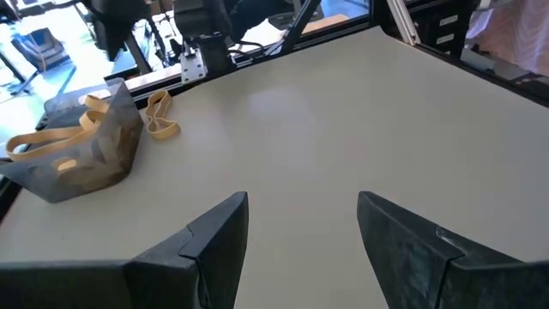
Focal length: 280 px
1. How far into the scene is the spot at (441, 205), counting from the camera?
27.3 centimeters
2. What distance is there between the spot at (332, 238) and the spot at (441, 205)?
11.3 centimeters
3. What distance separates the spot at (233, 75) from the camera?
59.3 centimeters
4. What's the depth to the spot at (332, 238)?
27.0 centimeters
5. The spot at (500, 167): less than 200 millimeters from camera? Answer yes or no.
no
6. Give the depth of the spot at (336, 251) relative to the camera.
25.9 centimeters
